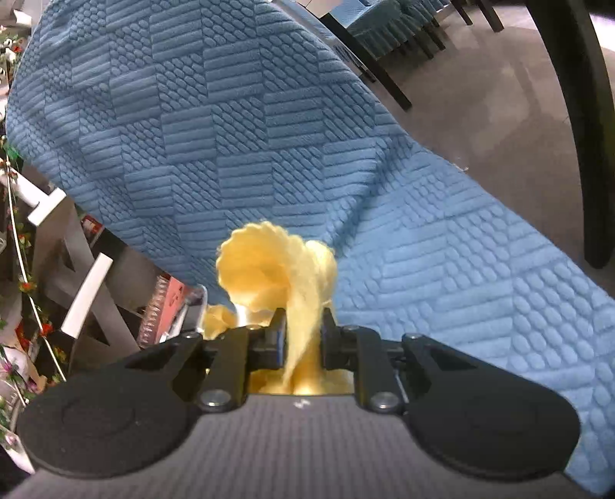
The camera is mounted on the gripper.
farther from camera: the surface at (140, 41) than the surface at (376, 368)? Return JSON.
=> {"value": true}
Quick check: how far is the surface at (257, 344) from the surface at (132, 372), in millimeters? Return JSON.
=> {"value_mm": 41}
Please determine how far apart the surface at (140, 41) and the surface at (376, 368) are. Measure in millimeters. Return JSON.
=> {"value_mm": 343}
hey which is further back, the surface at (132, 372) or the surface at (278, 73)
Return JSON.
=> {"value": "surface at (278, 73)"}
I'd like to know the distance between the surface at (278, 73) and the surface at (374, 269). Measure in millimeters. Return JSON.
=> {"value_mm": 207}
